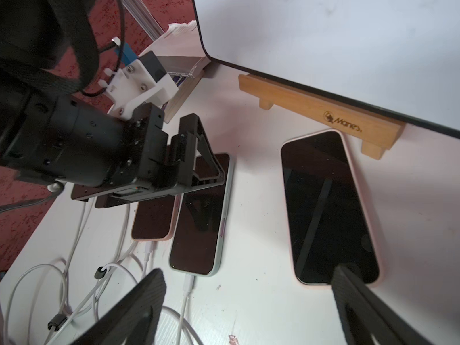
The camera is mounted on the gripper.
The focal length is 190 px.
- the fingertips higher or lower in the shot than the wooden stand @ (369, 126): lower
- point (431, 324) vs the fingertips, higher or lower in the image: lower
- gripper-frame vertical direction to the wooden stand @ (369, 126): up
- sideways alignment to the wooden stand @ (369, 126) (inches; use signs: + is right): 3.9
